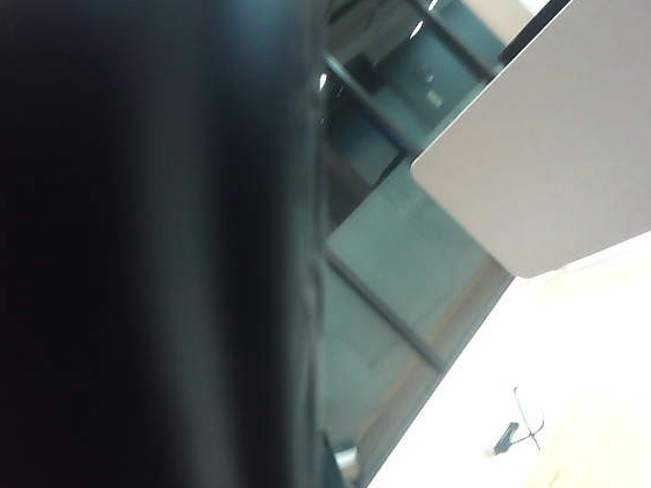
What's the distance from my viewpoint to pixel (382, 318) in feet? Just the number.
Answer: 8.3
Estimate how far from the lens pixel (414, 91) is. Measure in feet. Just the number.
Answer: 9.6
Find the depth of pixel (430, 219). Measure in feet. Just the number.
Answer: 8.9
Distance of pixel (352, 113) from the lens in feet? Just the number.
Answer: 9.4
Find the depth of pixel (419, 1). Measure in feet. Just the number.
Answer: 9.9
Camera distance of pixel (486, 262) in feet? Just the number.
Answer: 8.7
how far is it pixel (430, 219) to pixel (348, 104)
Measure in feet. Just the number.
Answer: 2.5
